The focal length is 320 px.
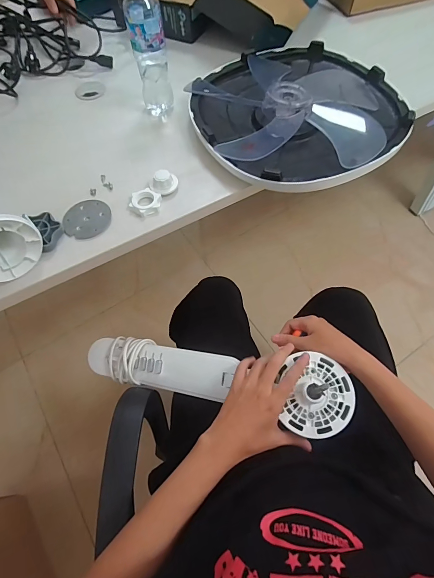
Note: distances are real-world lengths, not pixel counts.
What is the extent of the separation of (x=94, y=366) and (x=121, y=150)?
0.43 meters

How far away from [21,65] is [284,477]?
1013 millimetres

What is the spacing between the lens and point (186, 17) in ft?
2.55

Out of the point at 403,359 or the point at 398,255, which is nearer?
the point at 403,359

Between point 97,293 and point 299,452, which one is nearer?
point 299,452

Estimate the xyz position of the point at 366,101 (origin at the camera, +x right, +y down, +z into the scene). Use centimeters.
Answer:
(30.7, -38.7, 65.9)

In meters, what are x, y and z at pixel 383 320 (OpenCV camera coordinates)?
(0.707, 0.136, 1.361)

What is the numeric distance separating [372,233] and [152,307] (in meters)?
1.06

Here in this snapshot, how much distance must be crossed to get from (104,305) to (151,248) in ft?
1.06

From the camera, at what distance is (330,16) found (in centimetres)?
88.6

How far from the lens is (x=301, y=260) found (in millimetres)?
1506

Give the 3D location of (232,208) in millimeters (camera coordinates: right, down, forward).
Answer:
(72, -379, 1498)

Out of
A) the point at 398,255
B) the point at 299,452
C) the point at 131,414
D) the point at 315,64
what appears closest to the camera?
the point at 299,452

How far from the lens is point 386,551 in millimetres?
341

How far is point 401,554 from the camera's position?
1.096 ft

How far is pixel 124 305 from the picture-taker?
1.34 metres

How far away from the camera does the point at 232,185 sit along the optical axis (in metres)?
0.57

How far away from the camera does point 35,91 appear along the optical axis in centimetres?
74.3

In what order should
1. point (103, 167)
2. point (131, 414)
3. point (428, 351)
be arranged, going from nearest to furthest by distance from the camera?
1. point (131, 414)
2. point (103, 167)
3. point (428, 351)

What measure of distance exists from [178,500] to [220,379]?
7.19 inches

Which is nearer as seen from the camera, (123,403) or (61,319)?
(123,403)

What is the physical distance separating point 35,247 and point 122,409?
0.29 meters

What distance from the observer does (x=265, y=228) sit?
1.54 metres
